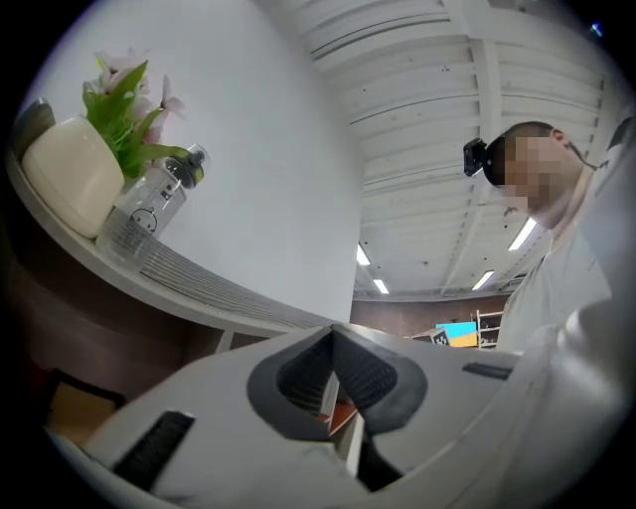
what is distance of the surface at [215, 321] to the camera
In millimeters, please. Around 119 mm.
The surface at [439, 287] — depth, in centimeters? About 330.2 cm.
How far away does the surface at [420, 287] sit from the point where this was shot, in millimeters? About 3620 mm from the camera.
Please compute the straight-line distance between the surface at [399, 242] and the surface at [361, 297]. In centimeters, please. Somewhere around 262.3 cm.
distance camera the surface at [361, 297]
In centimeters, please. Looks like 445.5 cm.
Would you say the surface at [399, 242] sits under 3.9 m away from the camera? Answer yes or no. yes
